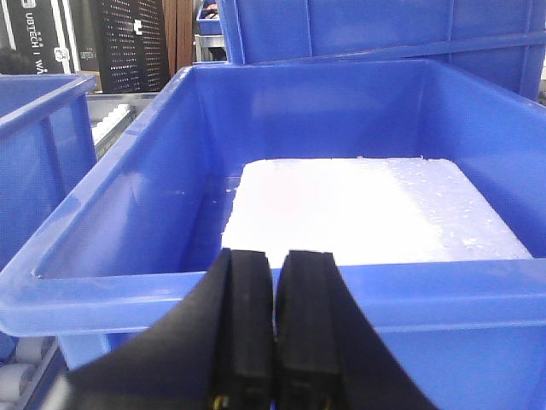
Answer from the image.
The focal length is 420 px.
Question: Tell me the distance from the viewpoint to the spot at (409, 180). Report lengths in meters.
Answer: 0.435 meters

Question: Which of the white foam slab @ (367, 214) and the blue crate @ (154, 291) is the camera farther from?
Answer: The white foam slab

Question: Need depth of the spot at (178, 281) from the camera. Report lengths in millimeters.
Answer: 163 millimeters

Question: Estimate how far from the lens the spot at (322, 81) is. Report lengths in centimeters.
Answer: 58.2 centimeters

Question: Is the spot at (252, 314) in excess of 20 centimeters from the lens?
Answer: No

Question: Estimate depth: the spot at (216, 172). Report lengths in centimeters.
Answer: 62.3 centimeters

